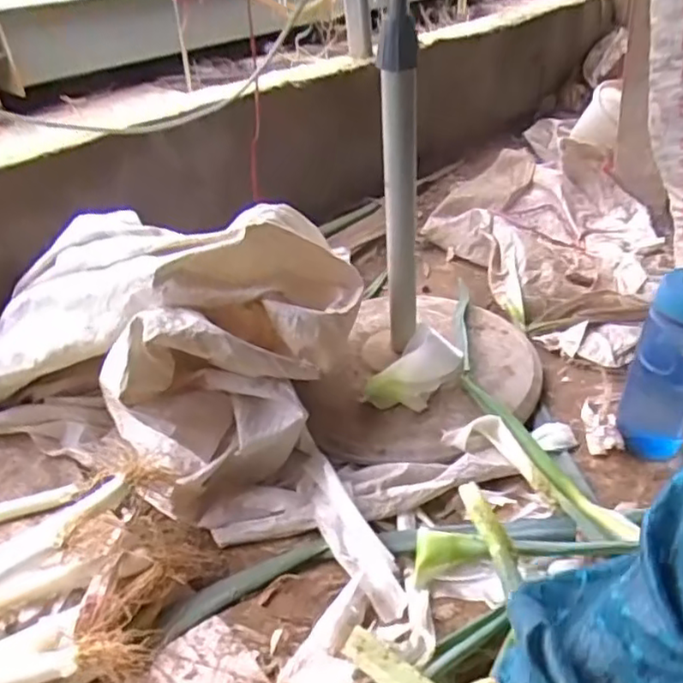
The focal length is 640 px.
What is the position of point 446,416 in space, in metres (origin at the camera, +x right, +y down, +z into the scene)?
(0.137, 0.098, 0.823)

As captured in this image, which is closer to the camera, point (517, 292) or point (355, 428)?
point (355, 428)

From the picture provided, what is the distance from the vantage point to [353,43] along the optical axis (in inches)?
54.29

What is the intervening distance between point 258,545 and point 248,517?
0.037 metres

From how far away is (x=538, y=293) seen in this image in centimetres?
105.5

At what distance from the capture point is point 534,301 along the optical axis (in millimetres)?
1048

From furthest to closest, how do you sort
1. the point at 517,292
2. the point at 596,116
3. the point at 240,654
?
the point at 596,116 → the point at 517,292 → the point at 240,654

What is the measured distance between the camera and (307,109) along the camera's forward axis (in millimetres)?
1218

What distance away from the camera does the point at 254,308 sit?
2.798 feet

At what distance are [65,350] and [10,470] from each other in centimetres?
19.7

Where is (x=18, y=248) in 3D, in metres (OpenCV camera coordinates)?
(-0.504, -0.143, 1.046)

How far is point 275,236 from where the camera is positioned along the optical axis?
0.769 meters

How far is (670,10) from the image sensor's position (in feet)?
3.189

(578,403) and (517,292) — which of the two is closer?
(578,403)

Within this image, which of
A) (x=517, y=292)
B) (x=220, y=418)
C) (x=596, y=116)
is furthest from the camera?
(x=596, y=116)

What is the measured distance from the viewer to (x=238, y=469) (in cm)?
75.7

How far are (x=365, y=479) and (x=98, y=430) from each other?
0.381 m

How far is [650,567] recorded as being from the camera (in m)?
0.302

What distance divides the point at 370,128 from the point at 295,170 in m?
0.176

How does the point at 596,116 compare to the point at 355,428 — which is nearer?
the point at 355,428

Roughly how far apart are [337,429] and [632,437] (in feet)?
1.215

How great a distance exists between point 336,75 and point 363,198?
0.248 meters

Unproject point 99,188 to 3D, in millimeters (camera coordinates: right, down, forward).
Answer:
(-379, -238, 1049)
